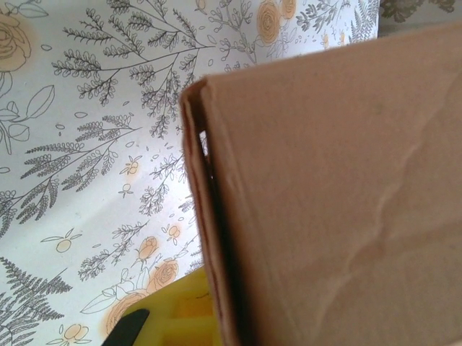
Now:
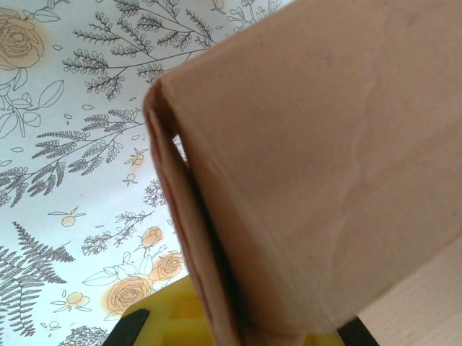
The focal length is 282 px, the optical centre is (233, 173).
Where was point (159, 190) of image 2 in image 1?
[154, 197]
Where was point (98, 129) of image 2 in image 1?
[92, 138]
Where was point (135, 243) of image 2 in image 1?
[132, 257]
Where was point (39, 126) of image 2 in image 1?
[28, 140]
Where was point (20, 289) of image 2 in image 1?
[11, 336]
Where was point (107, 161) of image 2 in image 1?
[103, 173]
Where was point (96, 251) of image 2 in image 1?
[94, 274]
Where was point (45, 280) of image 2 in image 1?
[40, 318]
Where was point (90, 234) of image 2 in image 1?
[87, 256]
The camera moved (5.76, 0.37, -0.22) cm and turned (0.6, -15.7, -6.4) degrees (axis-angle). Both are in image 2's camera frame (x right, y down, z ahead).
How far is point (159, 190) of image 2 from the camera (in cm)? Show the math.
Match in image 1: (154, 197)
Lens distortion: small
Without the rotation = (154, 197) rotated by (-0.6, 15.7, 6.4) degrees = (231, 195)
Disparity in x = 231 - 159 = 72 px
Pixels from centre = 231 - 233 = -2 px
Depth = (focal length · move right - pixels from centre · move ahead) / disparity = (282 · 5.76 - (-2) · (-0.22)) / 72 = (1624.32 - 0.44) / 72 = 1623.88 / 72 = 22.6 cm
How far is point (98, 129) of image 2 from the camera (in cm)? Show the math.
Match in image 1: (92, 138)
Lens distortion: small
Without the rotation = (92, 138) rotated by (-0.6, 15.7, 6.4) degrees = (183, 134)
Disparity in x = 183 - 98 = 85 px
Pixels from centre = 183 - 233 = -50 px
Depth = (focal length · move right - pixels from centre · move ahead) / disparity = (282 · 5.76 - (-50) · (-0.22)) / 85 = (1624.32 - 11) / 85 = 1613.32 / 85 = 19.0 cm
